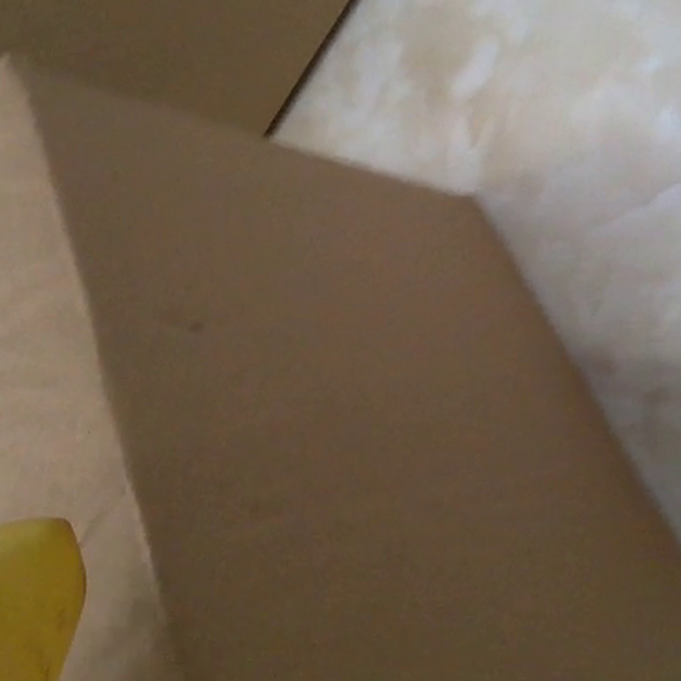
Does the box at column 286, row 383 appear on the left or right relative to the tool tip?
left

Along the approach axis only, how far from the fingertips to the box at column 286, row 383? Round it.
about 0.05 meters

